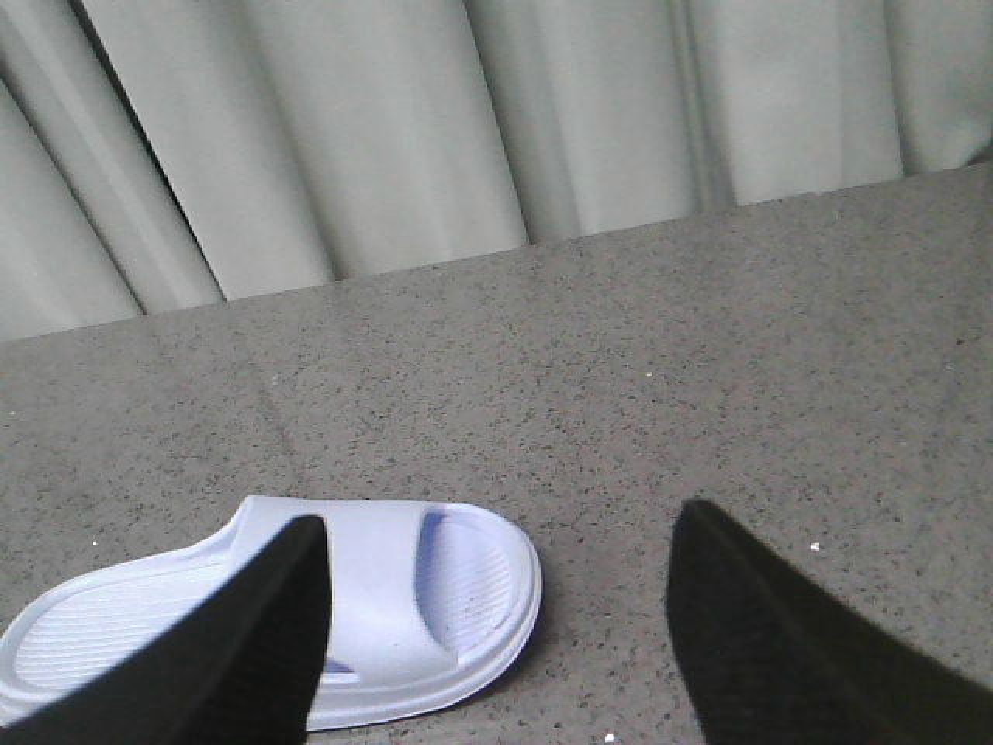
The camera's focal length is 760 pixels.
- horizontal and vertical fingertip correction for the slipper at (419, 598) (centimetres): left: 3, down: 12
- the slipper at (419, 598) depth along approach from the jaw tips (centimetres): 15
